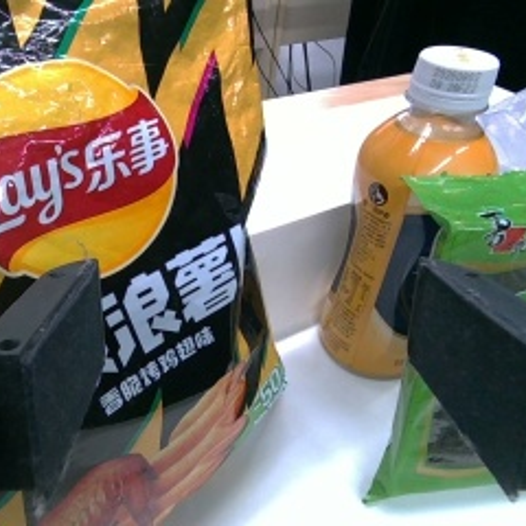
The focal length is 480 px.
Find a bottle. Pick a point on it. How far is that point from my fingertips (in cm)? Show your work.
Where the fingertips would meet: at (248, 293), depth ~ 11.4 cm
Bottle: at (428, 141), depth ~ 19.5 cm
Ahead = object depth - fingertip depth = 19.5 - 11.4 = 8.1 cm
Right of the fingertips ~ 8.1 cm
Down from the fingertips ~ -5.7 cm
Distance = sqrt(ahead**2 + right**2 + down**2) = sqrt(8.1**2 + 8.1**2 + (-5.7)**2) = 12.8 cm
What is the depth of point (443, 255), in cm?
16.5
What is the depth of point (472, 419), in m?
0.081
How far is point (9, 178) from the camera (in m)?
0.113
